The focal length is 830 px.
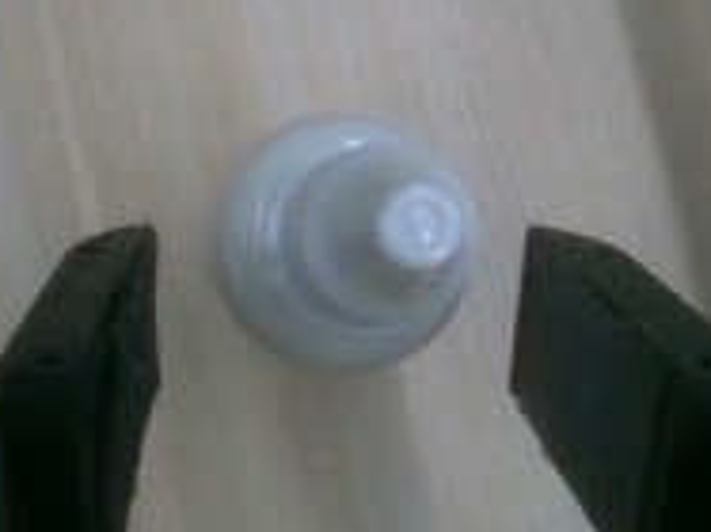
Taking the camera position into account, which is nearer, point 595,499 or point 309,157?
point 595,499

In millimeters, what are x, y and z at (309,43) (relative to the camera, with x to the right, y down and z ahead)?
(-8, -39, 144)

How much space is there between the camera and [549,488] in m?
0.15

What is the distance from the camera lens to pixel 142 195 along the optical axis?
140mm

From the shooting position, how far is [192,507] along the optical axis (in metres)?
0.14

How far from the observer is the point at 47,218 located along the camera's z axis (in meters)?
0.14

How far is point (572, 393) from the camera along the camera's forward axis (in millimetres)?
93

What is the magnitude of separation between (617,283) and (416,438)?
6.9 centimetres

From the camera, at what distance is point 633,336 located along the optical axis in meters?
0.08

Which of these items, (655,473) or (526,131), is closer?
(655,473)

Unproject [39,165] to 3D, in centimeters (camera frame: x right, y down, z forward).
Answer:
(-5.4, -1.7, 13.6)

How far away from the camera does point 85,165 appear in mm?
138

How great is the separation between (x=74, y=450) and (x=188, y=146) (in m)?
0.08

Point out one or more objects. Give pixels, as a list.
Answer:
- small white bottle [347, 241]

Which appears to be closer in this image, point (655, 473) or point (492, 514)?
point (655, 473)

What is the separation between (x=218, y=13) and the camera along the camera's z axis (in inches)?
5.55

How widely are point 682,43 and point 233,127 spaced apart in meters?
0.08

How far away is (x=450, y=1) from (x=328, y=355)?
66 mm
